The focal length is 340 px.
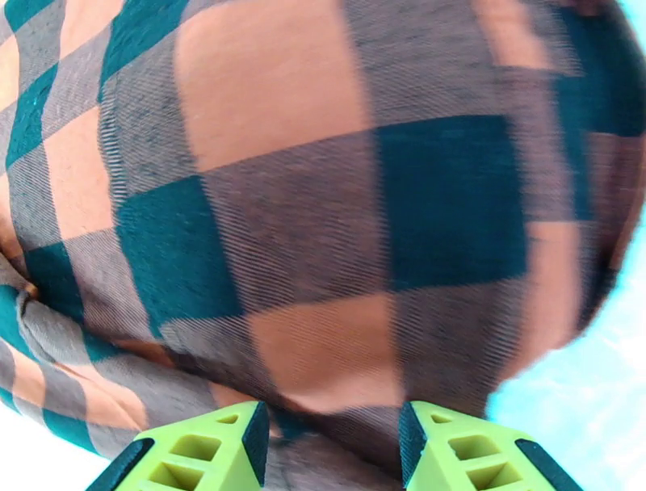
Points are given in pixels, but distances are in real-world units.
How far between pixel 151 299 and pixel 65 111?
80mm

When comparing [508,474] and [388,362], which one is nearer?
[508,474]

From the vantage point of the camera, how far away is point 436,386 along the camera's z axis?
0.088m

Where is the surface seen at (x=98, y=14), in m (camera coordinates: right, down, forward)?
(-0.093, -0.093, 0.081)

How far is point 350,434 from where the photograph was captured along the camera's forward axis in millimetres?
93

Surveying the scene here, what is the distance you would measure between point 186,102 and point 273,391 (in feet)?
0.287

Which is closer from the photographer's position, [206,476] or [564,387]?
[206,476]

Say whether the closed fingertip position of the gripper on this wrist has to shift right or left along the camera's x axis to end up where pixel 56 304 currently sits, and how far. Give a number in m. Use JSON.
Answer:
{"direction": "left", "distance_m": 0.114}

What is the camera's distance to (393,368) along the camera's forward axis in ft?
0.289

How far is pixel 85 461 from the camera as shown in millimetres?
133

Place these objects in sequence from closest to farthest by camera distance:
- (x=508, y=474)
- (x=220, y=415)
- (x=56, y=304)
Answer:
(x=508, y=474)
(x=220, y=415)
(x=56, y=304)

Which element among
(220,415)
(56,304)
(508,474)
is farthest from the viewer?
(56,304)

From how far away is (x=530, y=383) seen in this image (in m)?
0.091

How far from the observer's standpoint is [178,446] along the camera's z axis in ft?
0.200

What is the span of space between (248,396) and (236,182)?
2.50 inches

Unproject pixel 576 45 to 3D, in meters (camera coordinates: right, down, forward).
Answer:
(0.077, -0.064, 0.068)

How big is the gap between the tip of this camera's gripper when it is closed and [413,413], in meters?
0.022

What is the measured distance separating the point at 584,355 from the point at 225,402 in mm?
123

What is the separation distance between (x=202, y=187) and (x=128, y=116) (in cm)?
3.7

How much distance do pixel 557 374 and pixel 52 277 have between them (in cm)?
19.2

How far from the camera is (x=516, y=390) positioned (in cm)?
9.1

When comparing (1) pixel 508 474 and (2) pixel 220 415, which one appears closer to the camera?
(1) pixel 508 474

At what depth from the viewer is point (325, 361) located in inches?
3.51

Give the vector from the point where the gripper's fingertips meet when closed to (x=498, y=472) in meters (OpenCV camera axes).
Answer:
(0.034, 0.000, -0.036)

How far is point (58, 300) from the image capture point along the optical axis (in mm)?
99

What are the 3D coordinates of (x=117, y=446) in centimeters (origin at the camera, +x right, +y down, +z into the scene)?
(-9.1, 8.4, 10.1)
